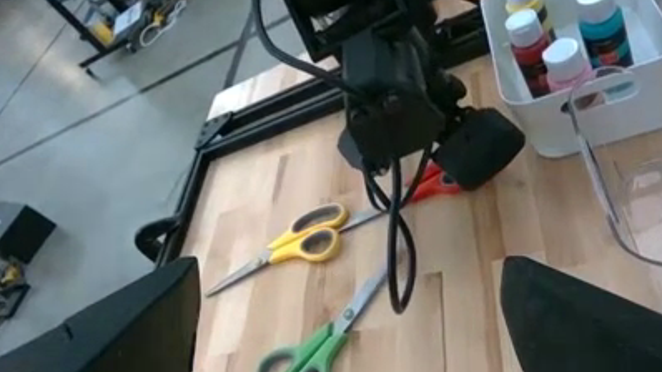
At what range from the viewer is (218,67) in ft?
10.80

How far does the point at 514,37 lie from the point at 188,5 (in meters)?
4.36

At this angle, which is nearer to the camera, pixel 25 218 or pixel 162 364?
pixel 162 364

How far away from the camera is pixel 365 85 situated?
0.34 metres

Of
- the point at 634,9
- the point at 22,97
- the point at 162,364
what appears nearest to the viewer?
the point at 162,364

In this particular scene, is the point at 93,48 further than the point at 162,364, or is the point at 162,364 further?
the point at 93,48

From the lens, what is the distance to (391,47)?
36.6 cm

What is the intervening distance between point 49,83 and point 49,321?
3.24 meters

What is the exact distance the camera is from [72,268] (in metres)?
2.68

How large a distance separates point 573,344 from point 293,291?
0.49 m

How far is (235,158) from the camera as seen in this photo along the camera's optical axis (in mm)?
789

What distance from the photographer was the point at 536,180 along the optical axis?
1.611ft

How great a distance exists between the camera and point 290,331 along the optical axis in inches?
20.82

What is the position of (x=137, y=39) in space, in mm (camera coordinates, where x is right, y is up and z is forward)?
(-1667, 1263, 4522)

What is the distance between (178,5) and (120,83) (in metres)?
0.95

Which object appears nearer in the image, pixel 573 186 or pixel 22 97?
pixel 573 186

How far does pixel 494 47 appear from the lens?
0.51 meters

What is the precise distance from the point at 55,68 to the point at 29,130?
2.573 ft

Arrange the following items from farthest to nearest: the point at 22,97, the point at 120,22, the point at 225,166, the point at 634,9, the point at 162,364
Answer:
the point at 22,97, the point at 120,22, the point at 225,166, the point at 634,9, the point at 162,364

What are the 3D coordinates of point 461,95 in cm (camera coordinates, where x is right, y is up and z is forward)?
(11.0, 7.7, 46.3)

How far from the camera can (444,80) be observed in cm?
45.0

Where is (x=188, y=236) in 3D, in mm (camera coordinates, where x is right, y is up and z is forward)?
(-194, -69, 723)

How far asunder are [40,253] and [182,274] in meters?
3.34
